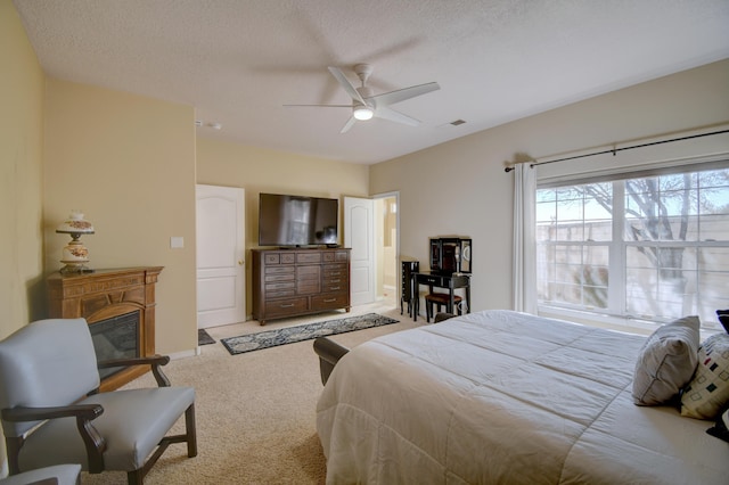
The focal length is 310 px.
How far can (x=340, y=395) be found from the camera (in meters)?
1.67

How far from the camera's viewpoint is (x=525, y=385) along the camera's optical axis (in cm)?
132

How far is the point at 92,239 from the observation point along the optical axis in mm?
2992

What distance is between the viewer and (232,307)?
4.85 meters

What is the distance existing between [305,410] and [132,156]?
9.85 ft

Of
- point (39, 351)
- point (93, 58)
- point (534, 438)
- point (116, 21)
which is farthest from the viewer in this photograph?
point (93, 58)

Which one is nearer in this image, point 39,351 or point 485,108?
point 39,351

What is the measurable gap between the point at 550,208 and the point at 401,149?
8.28 feet

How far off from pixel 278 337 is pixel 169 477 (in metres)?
2.41

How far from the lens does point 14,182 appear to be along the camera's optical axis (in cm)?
202

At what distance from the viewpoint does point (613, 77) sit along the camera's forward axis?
2.85 m

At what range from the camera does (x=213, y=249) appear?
4.67 m

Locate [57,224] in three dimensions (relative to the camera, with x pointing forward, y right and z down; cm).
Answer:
(285, -284, -16)

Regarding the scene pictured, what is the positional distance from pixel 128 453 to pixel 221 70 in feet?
9.19

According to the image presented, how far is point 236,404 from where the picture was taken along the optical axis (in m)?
2.50

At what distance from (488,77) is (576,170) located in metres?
1.49

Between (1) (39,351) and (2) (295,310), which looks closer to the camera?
(1) (39,351)

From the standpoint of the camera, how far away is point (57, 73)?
275cm

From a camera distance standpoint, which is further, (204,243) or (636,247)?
(204,243)

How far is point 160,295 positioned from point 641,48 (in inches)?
193

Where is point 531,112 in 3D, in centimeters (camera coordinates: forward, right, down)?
(366, 198, -154)

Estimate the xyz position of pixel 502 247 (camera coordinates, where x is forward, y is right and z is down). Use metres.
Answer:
(4.08, 1.83, 0.07)

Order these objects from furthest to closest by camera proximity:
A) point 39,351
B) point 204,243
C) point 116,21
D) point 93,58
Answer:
point 204,243, point 93,58, point 116,21, point 39,351
